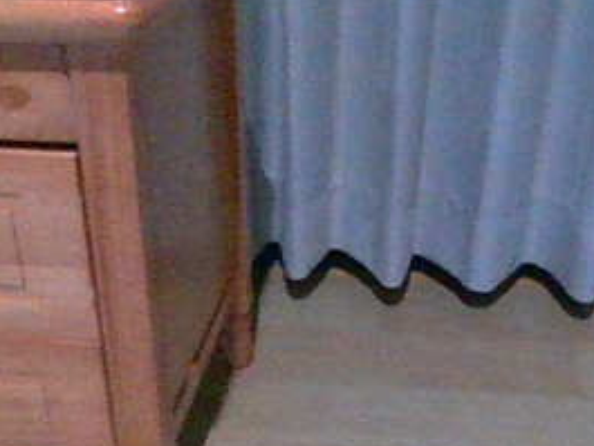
The offset in depth of the point at [565, 191] relative to the point at [23, 303] is 20.4 inches.
The offset in depth of the point at [409, 59] relative to the point at [23, 258] is 17.7 inches.
The offset in depth of the point at [292, 63] relative to the point at [189, 368] is 13.2 inches.
The vector from the point at [189, 368] to the point at [292, 63] has a length of 18.3 inches.
The straight-line distance between the point at [23, 303] and the point at [409, 59] is 23.5 inches.
The point at [54, 438] lies at roughly 26.6 inches from the camera.
